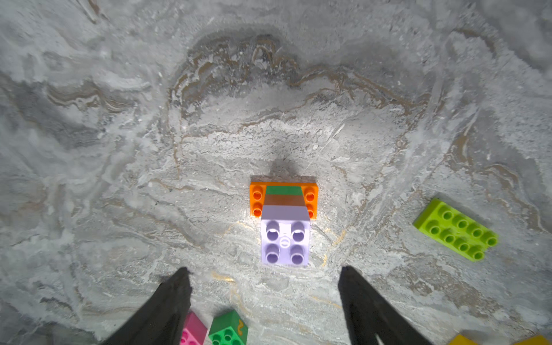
| the green square brick seen at <283, 190> approach depth from the gripper tips | 0.080 metres |
| fingertip distance (the lilac square brick seen at <285, 239>) | 0.031 metres |
| measured depth of the long glossy orange studded brick seen at <256, 197> | 0.178 metres |
| end effector to the long lime brick seen at <455, 230> axial | 0.075 metres |
| lateral correction for the long glossy orange studded brick seen at <256, 197> | left |
